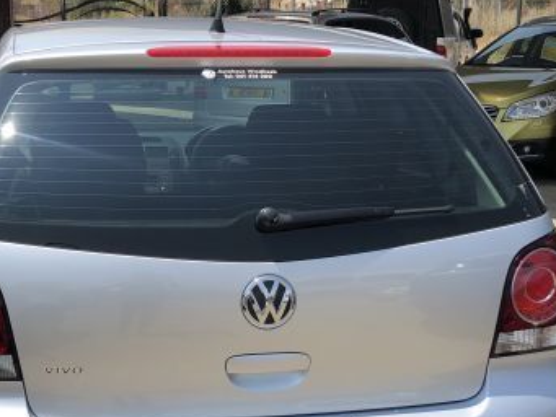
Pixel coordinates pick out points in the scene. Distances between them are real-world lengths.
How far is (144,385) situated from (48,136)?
2.24 ft

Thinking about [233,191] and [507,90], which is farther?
[507,90]

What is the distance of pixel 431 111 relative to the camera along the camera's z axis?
2.91m

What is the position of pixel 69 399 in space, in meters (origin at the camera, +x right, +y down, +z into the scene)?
(-0.50, 0.45, 2.40)

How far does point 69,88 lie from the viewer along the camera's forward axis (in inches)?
105

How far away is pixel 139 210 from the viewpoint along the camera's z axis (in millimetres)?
2516

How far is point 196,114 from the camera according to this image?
8.87ft

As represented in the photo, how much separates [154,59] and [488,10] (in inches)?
1504

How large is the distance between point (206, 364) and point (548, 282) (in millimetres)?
955

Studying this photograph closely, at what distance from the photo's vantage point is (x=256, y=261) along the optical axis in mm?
2476

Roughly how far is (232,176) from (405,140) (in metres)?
0.51

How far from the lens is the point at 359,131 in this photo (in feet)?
9.10

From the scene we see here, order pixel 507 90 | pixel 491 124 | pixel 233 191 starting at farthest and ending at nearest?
1. pixel 507 90
2. pixel 491 124
3. pixel 233 191

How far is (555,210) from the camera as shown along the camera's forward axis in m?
9.69

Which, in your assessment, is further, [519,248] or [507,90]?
[507,90]

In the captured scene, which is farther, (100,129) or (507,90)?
(507,90)

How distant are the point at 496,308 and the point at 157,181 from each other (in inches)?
36.4

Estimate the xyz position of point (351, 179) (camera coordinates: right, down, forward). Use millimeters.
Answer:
(188, -72, 2681)

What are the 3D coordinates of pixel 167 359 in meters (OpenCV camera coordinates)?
(-0.26, 0.36, 2.42)

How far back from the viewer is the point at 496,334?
2668 millimetres

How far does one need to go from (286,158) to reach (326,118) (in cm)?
18

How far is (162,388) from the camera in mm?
2425

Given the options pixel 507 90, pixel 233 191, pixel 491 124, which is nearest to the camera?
pixel 233 191
